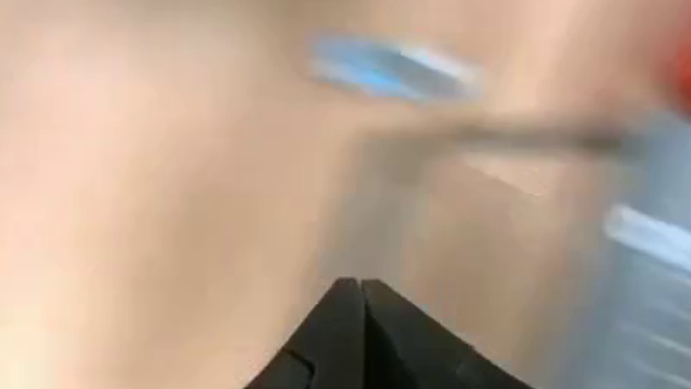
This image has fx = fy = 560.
Question: Q: distance between the spot at pixel (365, 116) and the spot at pixel (358, 0)? Report lengths in inches.
Answer: about 2 inches

Question: Note to self: check how much farther the spot at pixel (417, 168) is from the camera than the spot at pixel (104, 215). Report lengths in inches.
Answer: about 2 inches

Question: What's the distance from my viewpoint to the spot at pixel (358, 0)? Report lengths in inches.
Answer: about 11 inches

Question: Give me the range from the camera to the spot at pixel (90, 215). Report lengths in inches.
Answer: about 9 inches

Question: What's the camera depth reading for the spot at pixel (512, 230)? Report lengths in inches.
Answer: about 12 inches

Question: What's the z-distance of the spot at pixel (458, 4) from the camera? Report lengths in inches.
Answer: about 11 inches

Question: What's the z-distance of the spot at pixel (365, 116) from the camera? Report lengths in inches.
Answer: about 11 inches

